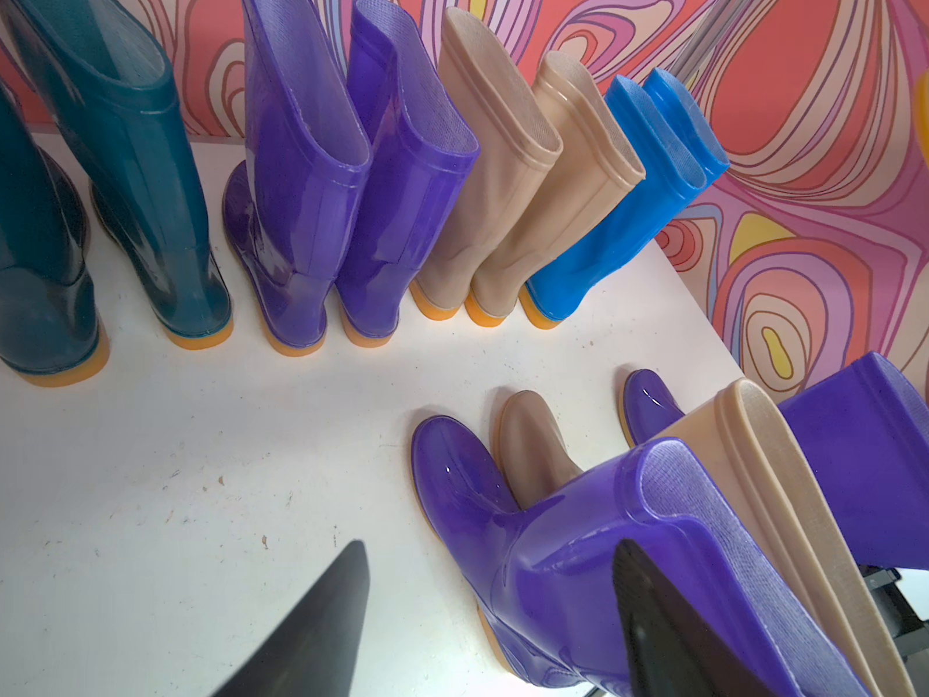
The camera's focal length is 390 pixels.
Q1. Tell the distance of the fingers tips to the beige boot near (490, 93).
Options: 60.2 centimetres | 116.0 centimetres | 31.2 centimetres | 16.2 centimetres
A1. 31.2 centimetres

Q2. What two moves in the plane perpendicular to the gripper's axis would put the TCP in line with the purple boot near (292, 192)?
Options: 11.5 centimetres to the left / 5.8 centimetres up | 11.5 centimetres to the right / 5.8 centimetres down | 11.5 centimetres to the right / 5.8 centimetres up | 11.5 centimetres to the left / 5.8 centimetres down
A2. 11.5 centimetres to the left / 5.8 centimetres up

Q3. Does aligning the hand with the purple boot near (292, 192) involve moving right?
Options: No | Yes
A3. No

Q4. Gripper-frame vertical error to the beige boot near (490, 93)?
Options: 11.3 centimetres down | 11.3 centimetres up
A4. 11.3 centimetres up

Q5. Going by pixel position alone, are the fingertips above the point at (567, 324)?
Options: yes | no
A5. no

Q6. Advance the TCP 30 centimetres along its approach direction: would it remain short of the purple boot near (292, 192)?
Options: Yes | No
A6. No

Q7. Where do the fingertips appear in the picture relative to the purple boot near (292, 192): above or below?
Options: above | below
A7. below

